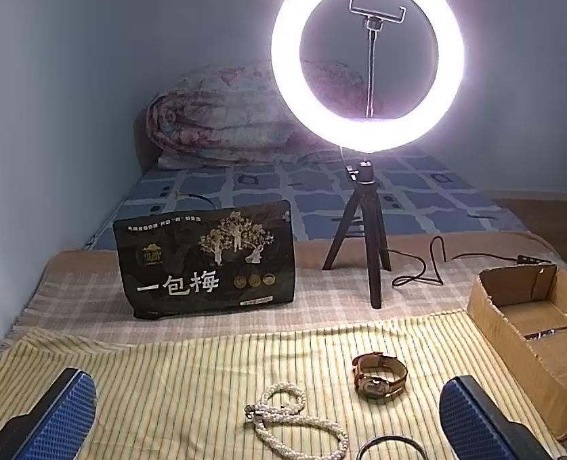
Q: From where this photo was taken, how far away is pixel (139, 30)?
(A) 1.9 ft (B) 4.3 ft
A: (B) 4.3 ft
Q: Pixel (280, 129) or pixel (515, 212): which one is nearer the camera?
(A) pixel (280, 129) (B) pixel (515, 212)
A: (A) pixel (280, 129)
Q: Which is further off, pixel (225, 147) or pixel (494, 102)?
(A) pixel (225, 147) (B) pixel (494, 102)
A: (B) pixel (494, 102)
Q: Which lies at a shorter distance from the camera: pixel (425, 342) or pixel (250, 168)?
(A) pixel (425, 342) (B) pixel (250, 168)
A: (A) pixel (425, 342)
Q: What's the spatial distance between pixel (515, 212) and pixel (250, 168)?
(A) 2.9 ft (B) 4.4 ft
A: (B) 4.4 ft
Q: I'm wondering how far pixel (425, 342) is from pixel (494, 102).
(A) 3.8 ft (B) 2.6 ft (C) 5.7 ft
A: (C) 5.7 ft
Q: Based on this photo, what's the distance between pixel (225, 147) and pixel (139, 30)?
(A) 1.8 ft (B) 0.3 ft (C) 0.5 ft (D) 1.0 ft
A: (A) 1.8 ft
